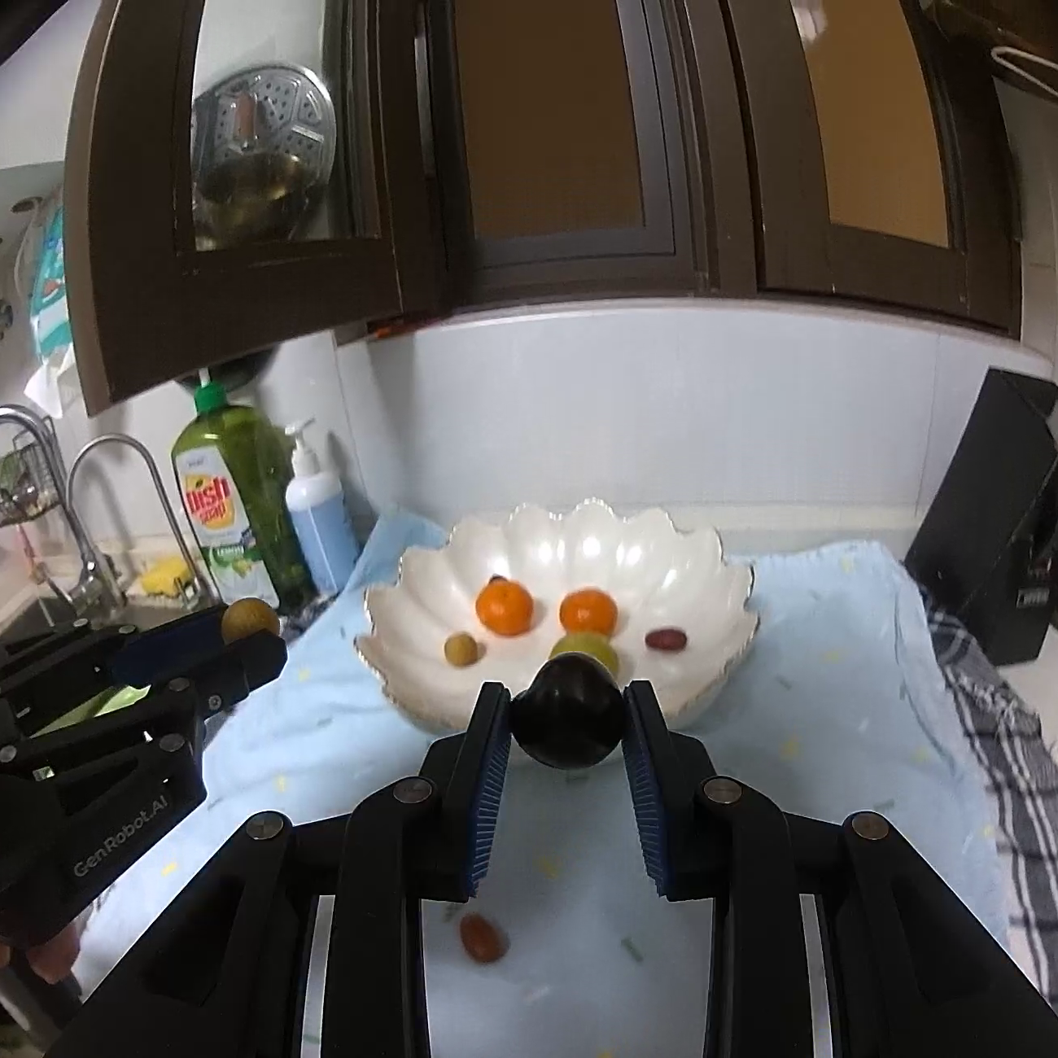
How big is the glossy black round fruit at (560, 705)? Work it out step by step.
True size ≈ 2.5 cm
Edge pixels: (534, 679), (609, 754)
Apparent size = sqrt((609 - 534)^2 + (754 - 679)^2) = 106 px
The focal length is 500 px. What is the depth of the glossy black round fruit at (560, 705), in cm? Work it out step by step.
Depth = focal length * true size / apparent size = 500 * 2.5 / 106 = 11.8 cm
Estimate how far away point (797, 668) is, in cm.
34.6
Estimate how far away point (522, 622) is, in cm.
40.0
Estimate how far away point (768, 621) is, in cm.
39.3
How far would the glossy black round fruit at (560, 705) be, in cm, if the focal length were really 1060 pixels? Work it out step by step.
Depth = focal length * true size / apparent size = 1060 * 2.5 / 106 = 25.0 cm
